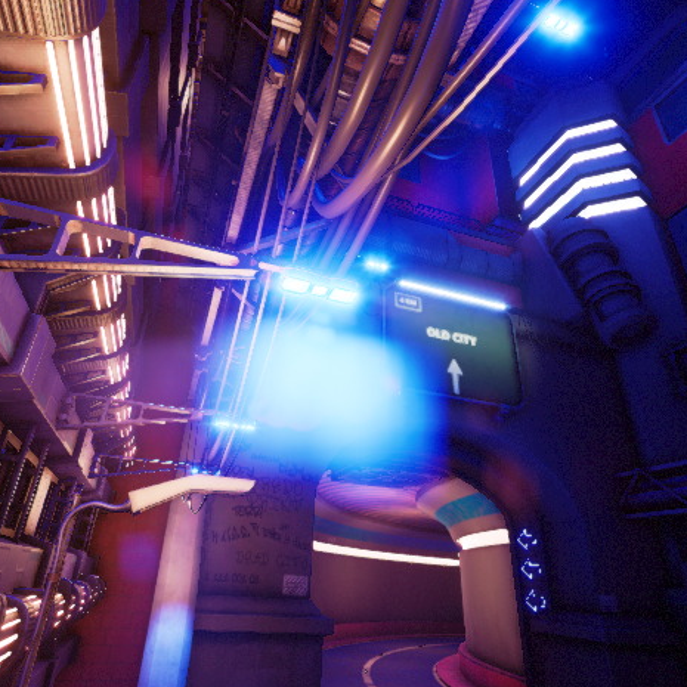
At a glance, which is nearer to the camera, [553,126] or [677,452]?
[677,452]

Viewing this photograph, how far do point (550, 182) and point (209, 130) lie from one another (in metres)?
33.1

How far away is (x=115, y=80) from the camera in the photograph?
6921 millimetres

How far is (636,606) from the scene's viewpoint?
22406 mm

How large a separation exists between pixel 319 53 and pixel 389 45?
2.48 m

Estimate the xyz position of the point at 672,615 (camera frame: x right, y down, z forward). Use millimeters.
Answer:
(14656, 12077, 22457)

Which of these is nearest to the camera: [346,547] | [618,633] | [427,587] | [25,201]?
[25,201]

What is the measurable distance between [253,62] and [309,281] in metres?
7.65

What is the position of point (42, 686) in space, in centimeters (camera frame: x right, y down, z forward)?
(-725, 818, 1133)

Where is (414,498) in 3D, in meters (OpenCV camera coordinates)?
(5.78, 12.78, 40.26)

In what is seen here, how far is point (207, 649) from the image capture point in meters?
15.5

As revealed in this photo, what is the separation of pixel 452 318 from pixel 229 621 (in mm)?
16617

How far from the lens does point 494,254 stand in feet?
101

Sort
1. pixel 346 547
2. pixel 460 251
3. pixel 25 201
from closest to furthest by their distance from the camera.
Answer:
pixel 25 201
pixel 460 251
pixel 346 547

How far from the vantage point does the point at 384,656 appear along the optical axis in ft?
131

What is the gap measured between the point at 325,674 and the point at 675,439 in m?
24.9

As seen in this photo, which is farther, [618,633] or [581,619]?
[581,619]

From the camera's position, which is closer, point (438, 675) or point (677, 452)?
point (677, 452)

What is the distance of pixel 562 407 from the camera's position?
2570 centimetres

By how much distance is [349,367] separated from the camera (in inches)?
868

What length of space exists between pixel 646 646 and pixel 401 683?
1491 centimetres

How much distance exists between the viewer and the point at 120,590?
1726 centimetres

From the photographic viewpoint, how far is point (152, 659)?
12081 millimetres
